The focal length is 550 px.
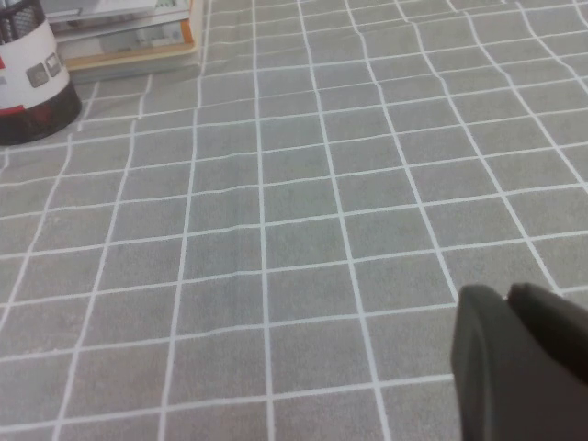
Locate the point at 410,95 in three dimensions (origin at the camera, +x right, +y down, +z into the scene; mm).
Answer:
(97, -103, 437)

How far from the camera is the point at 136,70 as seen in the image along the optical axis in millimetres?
517

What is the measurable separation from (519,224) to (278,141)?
17.6 cm

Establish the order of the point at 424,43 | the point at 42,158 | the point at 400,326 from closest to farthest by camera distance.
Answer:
the point at 400,326 → the point at 42,158 → the point at 424,43

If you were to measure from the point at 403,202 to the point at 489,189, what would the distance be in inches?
2.06

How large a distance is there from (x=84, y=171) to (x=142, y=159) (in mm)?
43

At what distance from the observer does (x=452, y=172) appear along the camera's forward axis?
1.176 ft

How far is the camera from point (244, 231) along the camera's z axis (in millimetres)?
340

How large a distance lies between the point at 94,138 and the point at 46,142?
39mm

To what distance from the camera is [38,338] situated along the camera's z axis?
0.297 metres

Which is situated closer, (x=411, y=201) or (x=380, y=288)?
(x=380, y=288)

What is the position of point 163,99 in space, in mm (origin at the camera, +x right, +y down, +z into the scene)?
(-106, -109, 478)

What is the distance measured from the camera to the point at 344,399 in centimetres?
24.9

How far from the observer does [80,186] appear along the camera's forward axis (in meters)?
0.396

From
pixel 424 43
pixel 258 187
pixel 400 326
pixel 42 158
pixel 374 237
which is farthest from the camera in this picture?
pixel 424 43

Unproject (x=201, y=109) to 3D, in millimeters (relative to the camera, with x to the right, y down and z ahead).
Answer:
(-70, -96, 456)

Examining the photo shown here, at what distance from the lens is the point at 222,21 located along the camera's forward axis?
1.941ft

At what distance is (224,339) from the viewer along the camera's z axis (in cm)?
28.0

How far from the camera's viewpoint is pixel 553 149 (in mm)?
364

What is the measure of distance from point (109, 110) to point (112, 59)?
63mm

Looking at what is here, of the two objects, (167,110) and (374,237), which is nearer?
(374,237)

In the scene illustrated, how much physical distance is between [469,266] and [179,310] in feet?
0.515
